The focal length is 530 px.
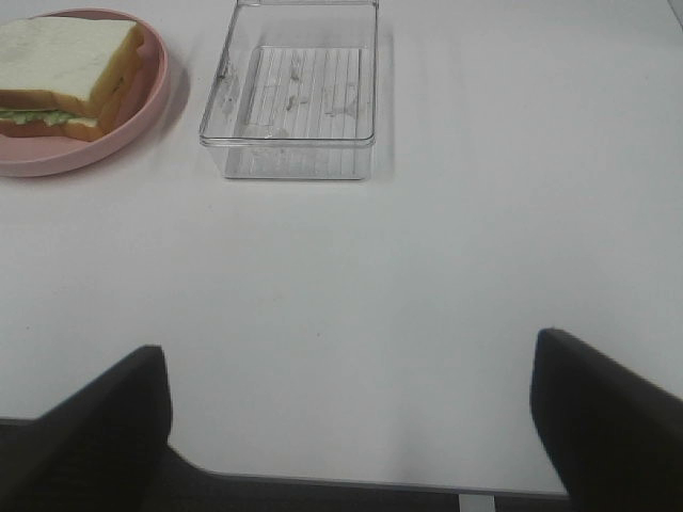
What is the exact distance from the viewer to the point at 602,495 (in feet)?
0.30

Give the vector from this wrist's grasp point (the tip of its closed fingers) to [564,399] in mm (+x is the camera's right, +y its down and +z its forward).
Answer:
(42, 0, -17)

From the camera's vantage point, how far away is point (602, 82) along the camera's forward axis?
0.48 m

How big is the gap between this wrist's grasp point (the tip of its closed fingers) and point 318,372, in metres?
0.23

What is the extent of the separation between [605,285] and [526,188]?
0.09 meters

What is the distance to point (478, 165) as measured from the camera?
1.418ft

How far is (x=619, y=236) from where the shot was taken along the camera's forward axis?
0.39 m

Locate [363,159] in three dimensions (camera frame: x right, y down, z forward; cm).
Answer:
(1.7, -5.9, 40.9)

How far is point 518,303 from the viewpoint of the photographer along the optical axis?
36.2cm

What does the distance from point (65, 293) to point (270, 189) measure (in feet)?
0.54

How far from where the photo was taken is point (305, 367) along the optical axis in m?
0.34

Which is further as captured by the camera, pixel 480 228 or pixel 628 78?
pixel 628 78

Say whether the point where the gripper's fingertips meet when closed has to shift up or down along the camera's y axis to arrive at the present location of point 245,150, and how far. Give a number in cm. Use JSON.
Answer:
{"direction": "up", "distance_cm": 9.7}

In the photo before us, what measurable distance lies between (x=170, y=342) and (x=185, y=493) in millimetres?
94

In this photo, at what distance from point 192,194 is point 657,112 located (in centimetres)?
39.6

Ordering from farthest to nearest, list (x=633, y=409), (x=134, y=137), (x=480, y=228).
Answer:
(x=134, y=137), (x=480, y=228), (x=633, y=409)

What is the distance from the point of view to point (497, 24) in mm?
535

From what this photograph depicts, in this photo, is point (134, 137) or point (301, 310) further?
point (134, 137)

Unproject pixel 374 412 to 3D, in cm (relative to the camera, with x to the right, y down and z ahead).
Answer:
(2.0, 10.7, 32.5)

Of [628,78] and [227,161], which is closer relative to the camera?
[227,161]

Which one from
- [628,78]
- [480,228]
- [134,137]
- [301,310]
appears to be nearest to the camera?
[301,310]

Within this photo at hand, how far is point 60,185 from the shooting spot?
0.44 meters

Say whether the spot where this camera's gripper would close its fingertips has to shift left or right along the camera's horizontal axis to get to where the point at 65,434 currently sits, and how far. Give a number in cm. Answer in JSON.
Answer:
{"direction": "left", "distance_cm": 4.1}

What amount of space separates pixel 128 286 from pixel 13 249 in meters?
0.10

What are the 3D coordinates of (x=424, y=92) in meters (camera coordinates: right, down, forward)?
(0.075, -0.131, 0.484)

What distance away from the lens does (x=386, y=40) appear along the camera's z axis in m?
0.53

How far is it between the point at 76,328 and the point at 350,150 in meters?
0.23
